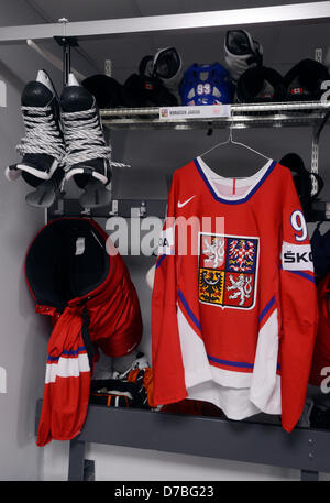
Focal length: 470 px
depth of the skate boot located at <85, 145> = 4.2ft
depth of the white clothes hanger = 4.8ft
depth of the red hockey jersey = 4.7ft
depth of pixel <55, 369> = 5.0ft
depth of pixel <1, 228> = 5.1ft
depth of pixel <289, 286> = 4.5ft
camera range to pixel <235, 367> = 4.7ft
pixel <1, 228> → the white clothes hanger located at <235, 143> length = 2.6ft
